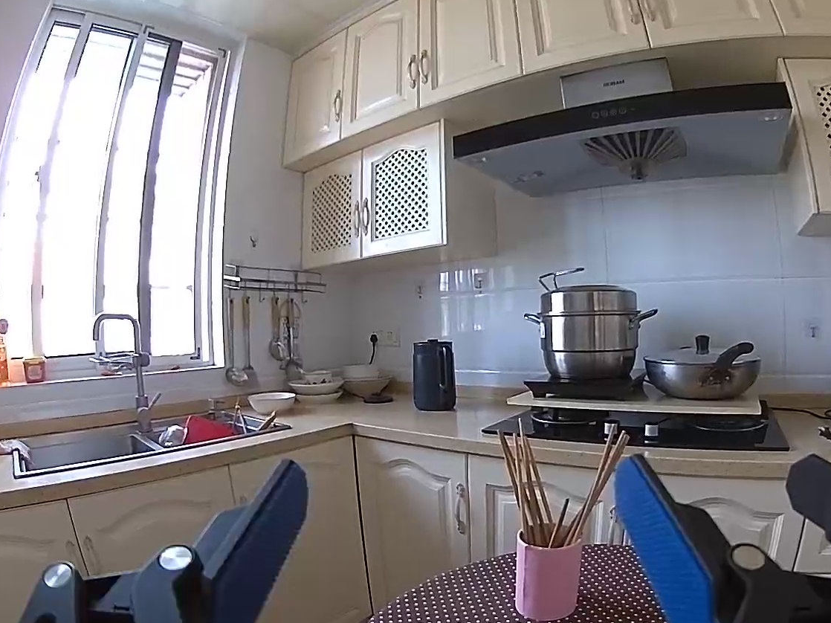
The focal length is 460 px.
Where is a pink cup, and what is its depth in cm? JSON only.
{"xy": [549, 578], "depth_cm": 47.8}
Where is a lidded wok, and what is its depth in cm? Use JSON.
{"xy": [702, 369], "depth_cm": 91.9}
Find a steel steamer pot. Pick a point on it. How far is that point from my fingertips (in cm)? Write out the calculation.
Where the fingertips would meet: at (458, 461), depth ≈ 13.1 cm
Steel steamer pot: at (586, 328), depth ≈ 112.2 cm
Forward = object depth - fingertip depth = 112.2 - 13.1 = 99.1 cm
Right of the fingertips ≈ 32.1 cm
Down from the fingertips ≈ -6.9 cm
Distance = √(forward² + right² + down²) = √(99.1² + 32.1² + (-6.9)²) = 104.4 cm
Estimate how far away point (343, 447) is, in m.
1.27
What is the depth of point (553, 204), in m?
1.54
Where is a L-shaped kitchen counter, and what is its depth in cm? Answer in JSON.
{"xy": [337, 421], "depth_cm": 131.6}
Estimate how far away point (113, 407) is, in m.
1.13
